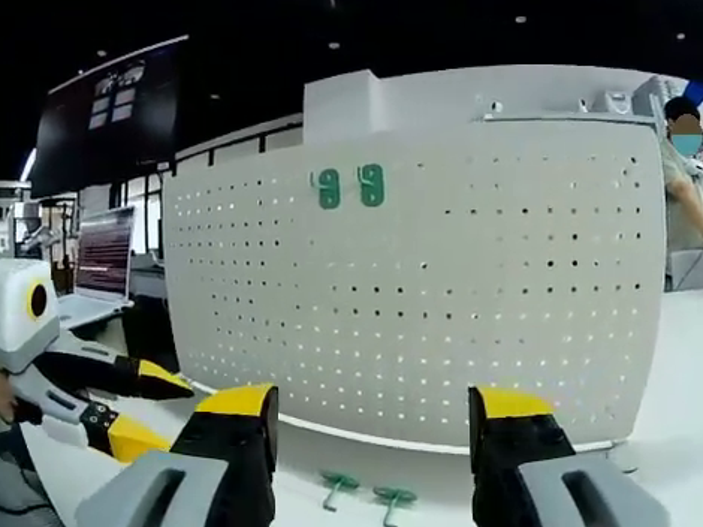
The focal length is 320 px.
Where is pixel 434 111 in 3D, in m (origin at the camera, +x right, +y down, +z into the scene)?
(0.752, -1.379, 2.580)

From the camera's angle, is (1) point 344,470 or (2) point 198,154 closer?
(1) point 344,470

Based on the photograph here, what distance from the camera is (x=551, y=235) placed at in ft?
0.851

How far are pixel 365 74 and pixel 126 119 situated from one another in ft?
8.514

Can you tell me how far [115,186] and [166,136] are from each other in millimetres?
311

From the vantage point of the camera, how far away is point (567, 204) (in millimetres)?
248

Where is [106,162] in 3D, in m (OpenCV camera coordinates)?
(-0.603, -0.231, 0.574)

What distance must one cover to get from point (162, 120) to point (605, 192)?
0.793 metres

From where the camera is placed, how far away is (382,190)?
0.320 m

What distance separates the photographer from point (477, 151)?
27.7 cm

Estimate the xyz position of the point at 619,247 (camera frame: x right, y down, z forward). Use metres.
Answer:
(0.263, -0.010, 0.229)

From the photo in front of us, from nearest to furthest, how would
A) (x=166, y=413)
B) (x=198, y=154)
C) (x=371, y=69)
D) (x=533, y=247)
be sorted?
(x=533, y=247) < (x=166, y=413) < (x=371, y=69) < (x=198, y=154)

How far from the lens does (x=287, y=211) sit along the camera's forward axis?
37.1 centimetres

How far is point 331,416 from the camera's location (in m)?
0.384

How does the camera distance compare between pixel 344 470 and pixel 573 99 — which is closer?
pixel 344 470

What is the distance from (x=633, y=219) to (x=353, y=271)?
307 millimetres

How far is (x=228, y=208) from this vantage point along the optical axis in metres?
0.412

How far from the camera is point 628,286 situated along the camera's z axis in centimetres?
22.8

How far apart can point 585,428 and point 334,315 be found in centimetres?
33.6

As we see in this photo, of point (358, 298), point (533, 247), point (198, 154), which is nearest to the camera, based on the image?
point (533, 247)

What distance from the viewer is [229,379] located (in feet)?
1.491

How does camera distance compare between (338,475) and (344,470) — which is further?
(344,470)

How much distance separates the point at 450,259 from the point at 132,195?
6.625 metres
